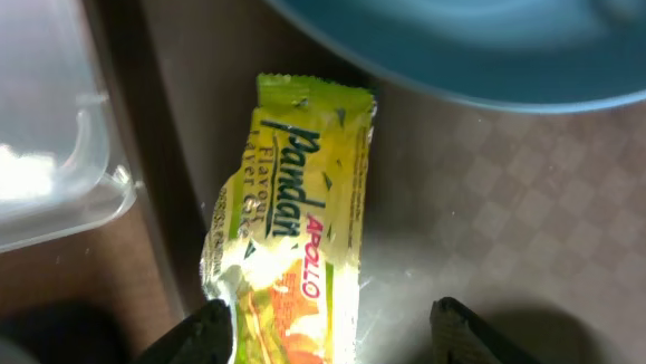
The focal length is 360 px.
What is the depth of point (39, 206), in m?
0.130
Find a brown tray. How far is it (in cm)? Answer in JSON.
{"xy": [503, 211], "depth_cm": 14.2}
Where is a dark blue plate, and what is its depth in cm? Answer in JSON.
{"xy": [471, 44], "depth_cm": 13.2}
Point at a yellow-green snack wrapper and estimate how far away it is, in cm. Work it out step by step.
Position in the image: (292, 233)
Edge pixels: (210, 228), (360, 240)
Apparent size = sqrt((360 - 210)^2 + (240 - 228)^2) = 150 px
Real size ≈ 5.2 cm
Depth = focal length * real size / apparent size = 360 * 5.2 / 150 = 12.5 cm
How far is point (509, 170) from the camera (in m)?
0.140
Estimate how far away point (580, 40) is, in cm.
12.3
